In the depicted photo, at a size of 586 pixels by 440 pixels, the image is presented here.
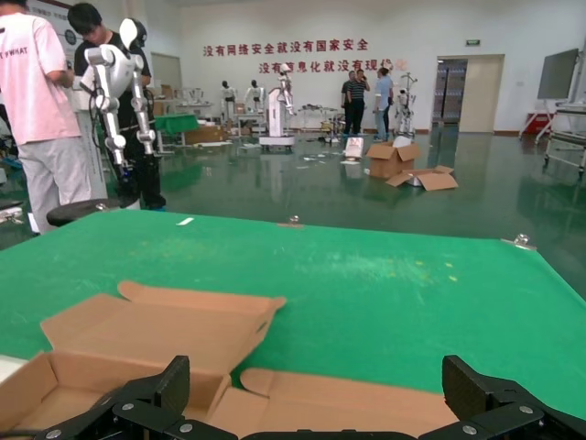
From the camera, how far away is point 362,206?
3.094 meters

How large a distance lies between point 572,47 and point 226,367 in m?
7.046

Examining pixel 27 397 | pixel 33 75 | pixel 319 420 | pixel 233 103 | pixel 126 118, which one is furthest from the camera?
pixel 233 103

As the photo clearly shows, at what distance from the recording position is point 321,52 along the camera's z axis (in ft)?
20.560

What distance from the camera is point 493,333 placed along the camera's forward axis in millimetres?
525

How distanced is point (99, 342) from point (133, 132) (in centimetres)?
261.8

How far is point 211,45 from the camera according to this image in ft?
21.735

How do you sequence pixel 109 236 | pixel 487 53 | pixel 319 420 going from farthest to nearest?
pixel 487 53 > pixel 109 236 > pixel 319 420

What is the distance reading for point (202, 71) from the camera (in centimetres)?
676.6

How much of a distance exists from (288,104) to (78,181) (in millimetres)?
4061

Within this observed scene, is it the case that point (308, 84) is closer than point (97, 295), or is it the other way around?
point (97, 295)

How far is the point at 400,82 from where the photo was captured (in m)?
6.079

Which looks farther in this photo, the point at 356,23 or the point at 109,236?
the point at 356,23

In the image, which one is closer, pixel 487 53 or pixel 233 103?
pixel 487 53

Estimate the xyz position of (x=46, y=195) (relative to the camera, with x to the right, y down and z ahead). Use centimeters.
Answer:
(-163.1, -16.9, 233.0)

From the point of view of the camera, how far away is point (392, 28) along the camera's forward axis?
592.7cm

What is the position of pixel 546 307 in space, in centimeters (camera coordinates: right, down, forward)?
(41.1, 14.0, 58.0)

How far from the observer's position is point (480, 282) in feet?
2.159

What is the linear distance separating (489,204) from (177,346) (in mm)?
3151

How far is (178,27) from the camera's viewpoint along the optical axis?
6626mm

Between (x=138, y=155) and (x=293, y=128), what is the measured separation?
432.5 cm

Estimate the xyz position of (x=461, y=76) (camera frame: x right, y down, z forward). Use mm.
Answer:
(2836, -2459, 6036)

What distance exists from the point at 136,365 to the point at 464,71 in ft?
22.638
